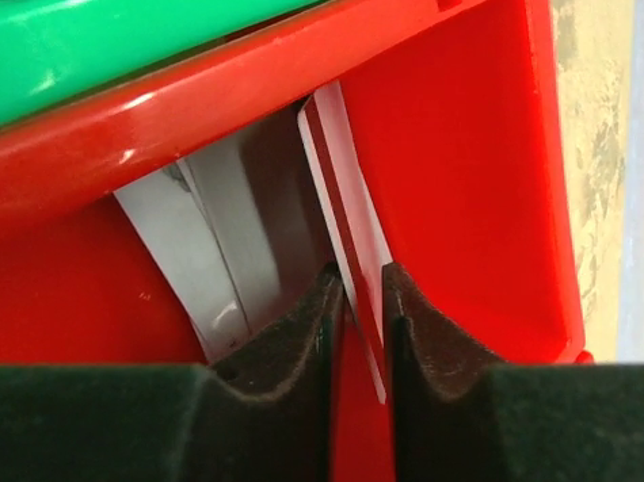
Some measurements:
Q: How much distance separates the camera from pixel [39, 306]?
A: Roughly 0.130 m.
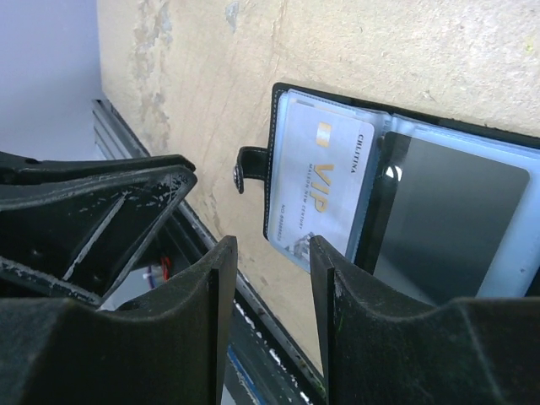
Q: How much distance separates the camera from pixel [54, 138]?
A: Roughly 0.537 m.
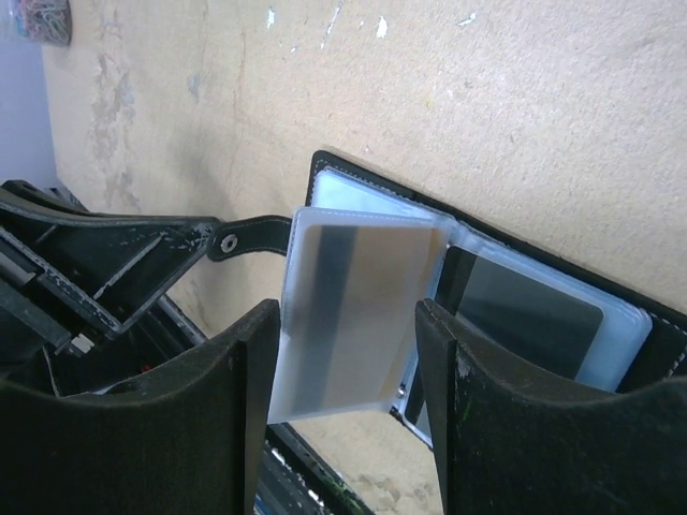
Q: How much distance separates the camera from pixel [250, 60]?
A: Roughly 0.220 m.
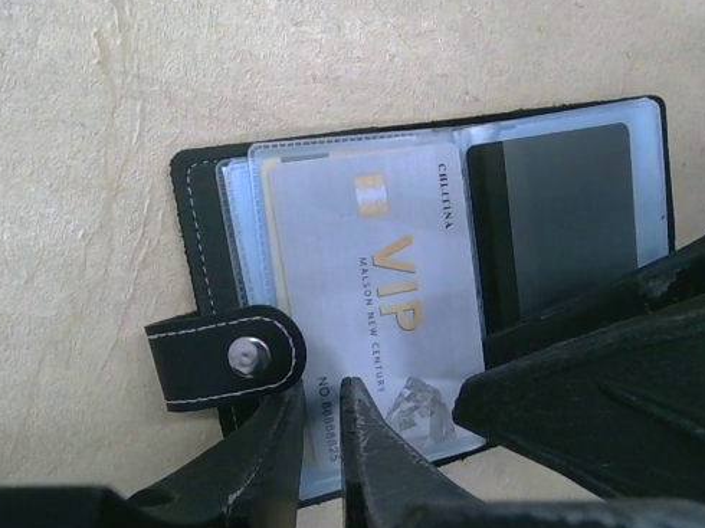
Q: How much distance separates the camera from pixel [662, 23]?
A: Roughly 0.194 m.
